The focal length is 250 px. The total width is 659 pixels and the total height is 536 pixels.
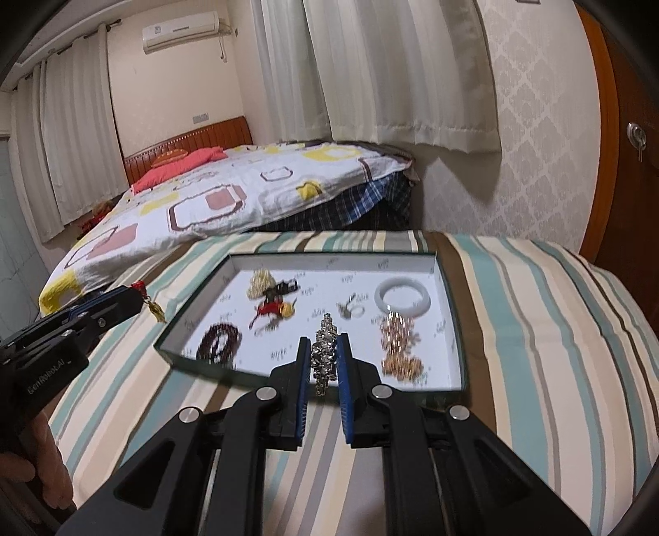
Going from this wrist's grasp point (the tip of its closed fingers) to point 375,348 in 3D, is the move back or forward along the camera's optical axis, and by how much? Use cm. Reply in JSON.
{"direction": "forward", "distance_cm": 12.5}

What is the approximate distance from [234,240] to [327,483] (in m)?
0.50

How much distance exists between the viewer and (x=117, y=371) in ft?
0.84

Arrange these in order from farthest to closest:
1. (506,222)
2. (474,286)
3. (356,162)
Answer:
(356,162)
(506,222)
(474,286)

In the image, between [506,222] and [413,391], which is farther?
[506,222]

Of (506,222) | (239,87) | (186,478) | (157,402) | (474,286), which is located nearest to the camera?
(186,478)

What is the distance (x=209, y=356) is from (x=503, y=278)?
0.41 metres

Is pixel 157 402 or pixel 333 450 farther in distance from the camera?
pixel 157 402

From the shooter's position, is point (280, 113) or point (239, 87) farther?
point (239, 87)

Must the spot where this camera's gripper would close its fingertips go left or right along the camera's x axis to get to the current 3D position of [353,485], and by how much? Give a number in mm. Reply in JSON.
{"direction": "right", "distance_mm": 23}

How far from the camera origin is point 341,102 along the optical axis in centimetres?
93.9

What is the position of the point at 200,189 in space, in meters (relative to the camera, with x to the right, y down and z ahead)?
(-0.471, -0.361, 0.855)

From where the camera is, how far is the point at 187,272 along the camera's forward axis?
0.44 meters

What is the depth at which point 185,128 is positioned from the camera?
1.98 metres

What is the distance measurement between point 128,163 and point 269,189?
7.271 feet

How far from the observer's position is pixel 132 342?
30.3 centimetres

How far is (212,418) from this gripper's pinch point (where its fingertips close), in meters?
0.07

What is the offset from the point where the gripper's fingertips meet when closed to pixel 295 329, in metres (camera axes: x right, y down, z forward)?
(-0.032, 0.019, 0.162)

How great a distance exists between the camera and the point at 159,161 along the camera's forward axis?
1729 mm

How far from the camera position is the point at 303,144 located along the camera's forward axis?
135.3 cm

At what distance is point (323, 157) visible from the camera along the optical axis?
3.073 ft

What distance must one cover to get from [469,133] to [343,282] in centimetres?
62.2

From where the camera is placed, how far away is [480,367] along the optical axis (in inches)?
8.11

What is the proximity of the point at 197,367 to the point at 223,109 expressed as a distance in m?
2.84

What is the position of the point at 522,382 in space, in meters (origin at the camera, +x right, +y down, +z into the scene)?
(0.200, 0.100, 0.177)

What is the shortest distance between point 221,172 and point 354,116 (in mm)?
697

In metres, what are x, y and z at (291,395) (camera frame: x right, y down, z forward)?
(-0.010, 0.038, 0.078)
